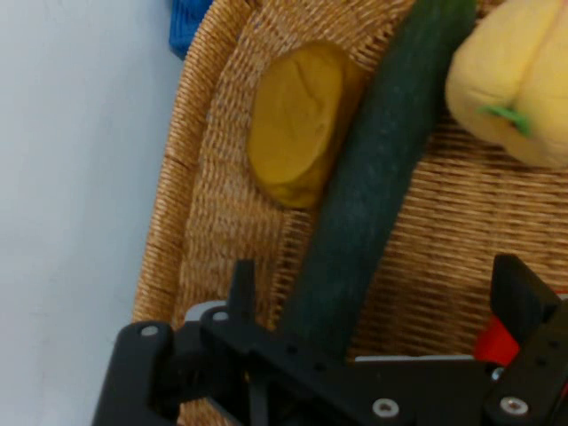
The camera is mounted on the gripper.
**Tell me the distance between the camera and the spot at column 335, row 73.**
About 272 millimeters.

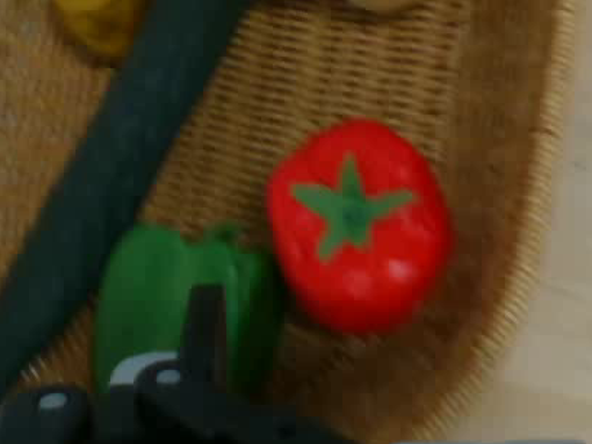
**Tell me the distance between the camera and the spot at column 219, row 431.**
About 119 millimeters.

